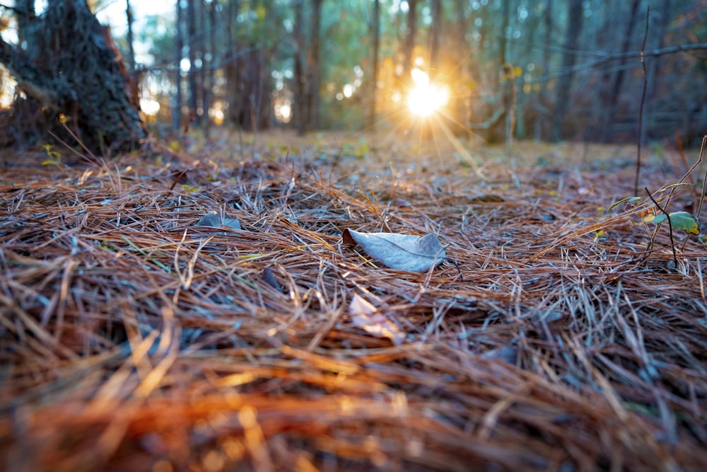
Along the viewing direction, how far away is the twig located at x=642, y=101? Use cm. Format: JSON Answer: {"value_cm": 67.7}
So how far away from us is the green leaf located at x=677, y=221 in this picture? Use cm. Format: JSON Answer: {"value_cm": 41.4}
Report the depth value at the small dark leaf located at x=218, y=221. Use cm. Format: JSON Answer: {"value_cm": 48.7}
